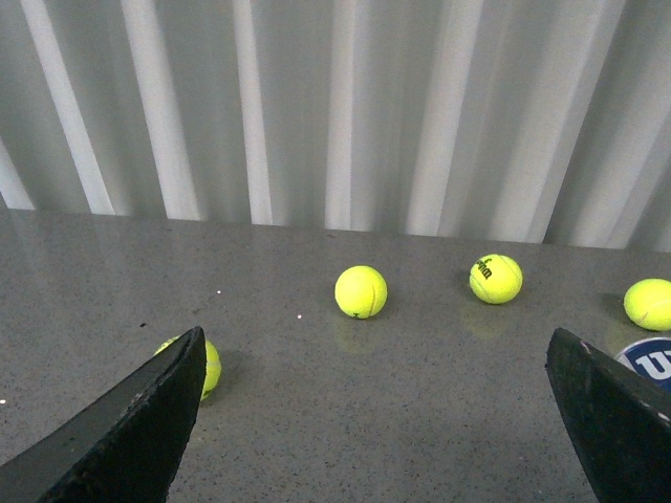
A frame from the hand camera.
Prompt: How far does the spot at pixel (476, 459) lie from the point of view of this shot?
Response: The image puts the spot at pixel (476, 459) at a depth of 38.3cm.

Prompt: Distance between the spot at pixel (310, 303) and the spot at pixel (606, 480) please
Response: distance from the spot at pixel (310, 303) to the spot at pixel (606, 480) is roughly 49.9cm

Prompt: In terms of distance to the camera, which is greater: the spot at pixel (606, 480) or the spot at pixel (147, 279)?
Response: Seen from the camera, of the spot at pixel (606, 480) and the spot at pixel (147, 279) the further one is the spot at pixel (147, 279).

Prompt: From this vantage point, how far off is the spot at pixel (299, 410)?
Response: The spot at pixel (299, 410) lies at roughly 42.1cm from the camera.

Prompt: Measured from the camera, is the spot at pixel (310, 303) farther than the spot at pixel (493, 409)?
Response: yes

